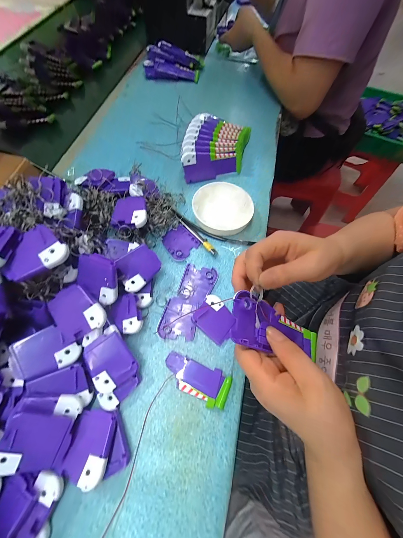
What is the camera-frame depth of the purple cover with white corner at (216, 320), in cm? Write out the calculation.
Edges: (198, 308), (229, 337)
Actual size across the view: about 6.3 cm
Size in the image = sqrt((229 - 198)^2 + (337 - 308)^2) = 42 px
Focal length: about 200 px
Distance from the camera = focal length * actual size / size in the image = 200 * 6.3 / 42 = 30.0 cm
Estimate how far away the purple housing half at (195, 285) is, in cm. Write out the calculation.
Edges: (205, 267), (192, 304)
Actual size across the view: about 6.2 cm
Size in the image = sqrt((205 - 192)^2 + (304 - 267)^2) = 39 px
Distance from the camera = focal length * actual size / size in the image = 200 * 6.2 / 39 = 31.8 cm
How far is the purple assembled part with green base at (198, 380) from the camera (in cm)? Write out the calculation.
Edges: (165, 362), (230, 387)
Actual size across the view: about 9.2 cm
Size in the image = sqrt((230 - 165)^2 + (387 - 362)^2) = 70 px
Distance from the camera = focal length * actual size / size in the image = 200 * 9.2 / 70 = 26.3 cm
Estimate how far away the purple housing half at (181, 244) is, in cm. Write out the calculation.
Edges: (167, 232), (189, 255)
Actual size across the view: about 5.6 cm
Size in the image = sqrt((189 - 167)^2 + (255 - 232)^2) = 32 px
Distance from the camera = focal length * actual size / size in the image = 200 * 5.6 / 32 = 35.0 cm
